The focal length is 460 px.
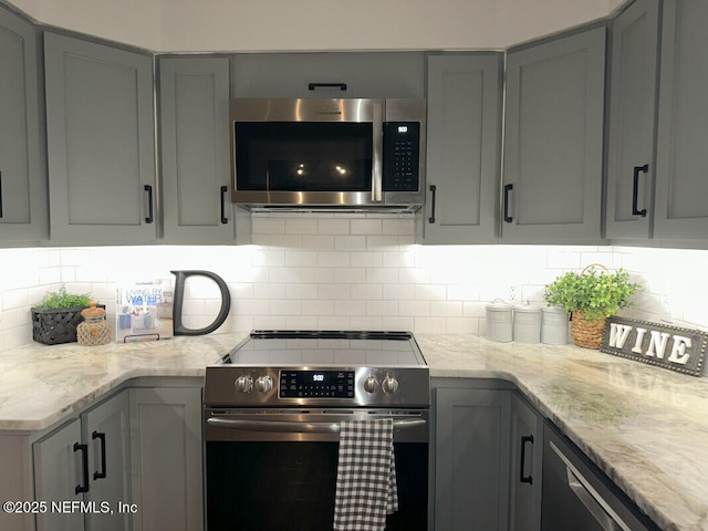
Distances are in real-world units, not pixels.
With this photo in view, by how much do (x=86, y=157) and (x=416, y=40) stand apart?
1.47 meters

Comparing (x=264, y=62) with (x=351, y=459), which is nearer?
(x=351, y=459)

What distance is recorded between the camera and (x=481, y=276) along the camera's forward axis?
92.2 inches

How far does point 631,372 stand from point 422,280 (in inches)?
39.1

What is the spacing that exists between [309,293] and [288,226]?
0.37m

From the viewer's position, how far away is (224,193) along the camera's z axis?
6.69 ft

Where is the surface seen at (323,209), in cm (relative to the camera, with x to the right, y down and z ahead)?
(-15, -27, 223)

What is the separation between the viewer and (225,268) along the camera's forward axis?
7.79ft

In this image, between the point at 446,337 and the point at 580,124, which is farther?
the point at 446,337

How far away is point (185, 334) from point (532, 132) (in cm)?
188

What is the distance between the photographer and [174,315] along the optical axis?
228 cm

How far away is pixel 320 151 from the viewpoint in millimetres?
1914

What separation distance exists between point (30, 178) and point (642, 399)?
227cm

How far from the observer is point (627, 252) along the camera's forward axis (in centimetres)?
217

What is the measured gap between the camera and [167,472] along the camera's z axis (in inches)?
70.0

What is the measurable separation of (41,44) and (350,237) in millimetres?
1505

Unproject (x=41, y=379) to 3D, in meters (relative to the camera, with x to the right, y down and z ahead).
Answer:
(-1.09, 0.40, 1.59)

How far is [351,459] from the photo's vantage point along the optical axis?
1.64 meters

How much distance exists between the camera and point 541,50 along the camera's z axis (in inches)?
74.0

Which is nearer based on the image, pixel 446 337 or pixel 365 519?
pixel 365 519

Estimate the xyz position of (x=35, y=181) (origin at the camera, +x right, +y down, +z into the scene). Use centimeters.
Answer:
(-123, -32, 177)
